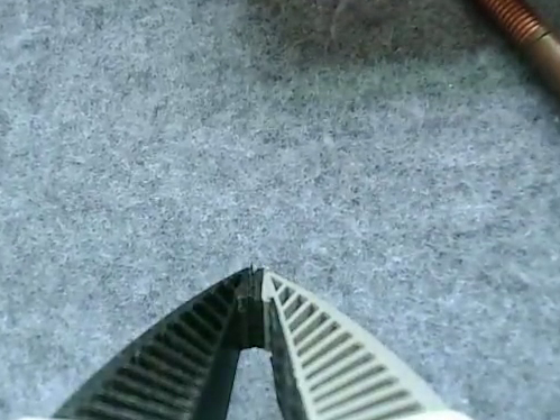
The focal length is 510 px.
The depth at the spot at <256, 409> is 132 mm.
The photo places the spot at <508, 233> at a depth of 131 mm.
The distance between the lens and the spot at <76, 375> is 138 mm.
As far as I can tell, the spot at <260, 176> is 139 mm from the camera.
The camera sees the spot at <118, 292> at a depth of 139 mm.
